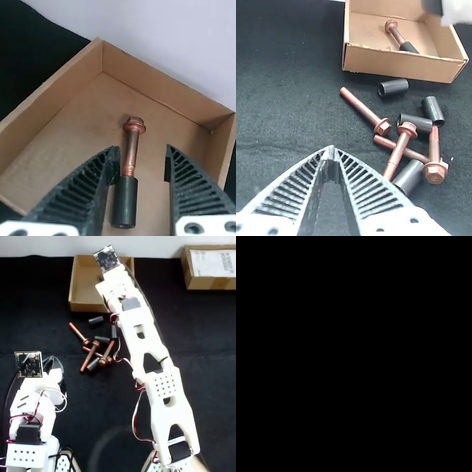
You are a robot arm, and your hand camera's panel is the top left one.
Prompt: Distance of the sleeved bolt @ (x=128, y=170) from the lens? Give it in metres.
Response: About 0.194 m.

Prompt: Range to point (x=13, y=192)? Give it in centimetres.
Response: About 18.5 cm.

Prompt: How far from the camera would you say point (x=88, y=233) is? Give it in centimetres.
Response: About 7.8 cm.

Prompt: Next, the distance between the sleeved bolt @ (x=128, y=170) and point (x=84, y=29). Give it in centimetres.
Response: About 17.9 cm.

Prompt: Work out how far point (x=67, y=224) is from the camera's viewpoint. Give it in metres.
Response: About 0.077 m.

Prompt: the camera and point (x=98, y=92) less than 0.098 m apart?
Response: No.

